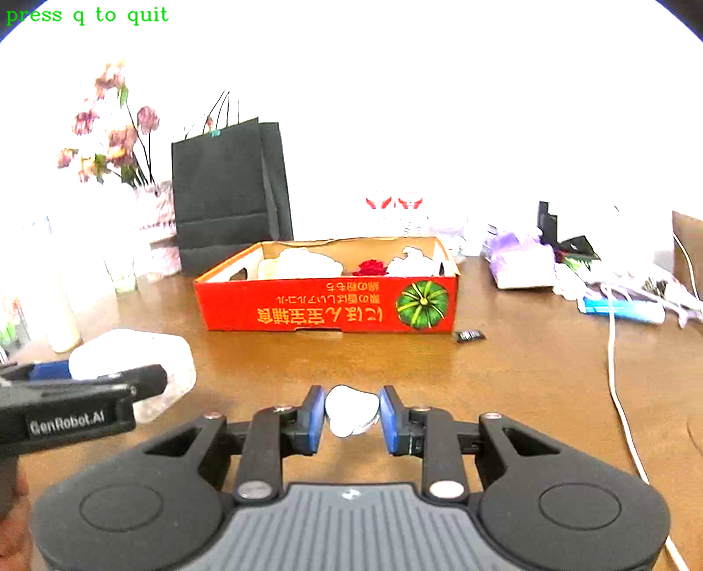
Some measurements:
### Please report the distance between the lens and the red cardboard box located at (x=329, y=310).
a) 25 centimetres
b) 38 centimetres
b) 38 centimetres

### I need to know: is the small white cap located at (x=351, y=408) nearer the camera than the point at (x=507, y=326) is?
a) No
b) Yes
b) Yes

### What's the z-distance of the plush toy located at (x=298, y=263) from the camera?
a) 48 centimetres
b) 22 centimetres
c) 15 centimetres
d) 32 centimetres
a) 48 centimetres

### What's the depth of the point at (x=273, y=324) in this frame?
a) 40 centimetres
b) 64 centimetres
a) 40 centimetres

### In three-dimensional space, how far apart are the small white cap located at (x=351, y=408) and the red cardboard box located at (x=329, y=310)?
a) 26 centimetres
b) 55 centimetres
a) 26 centimetres

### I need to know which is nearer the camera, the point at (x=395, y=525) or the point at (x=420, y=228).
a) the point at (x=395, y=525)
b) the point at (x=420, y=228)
a) the point at (x=395, y=525)

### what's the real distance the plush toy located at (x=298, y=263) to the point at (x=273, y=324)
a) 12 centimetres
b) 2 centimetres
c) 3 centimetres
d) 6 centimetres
a) 12 centimetres

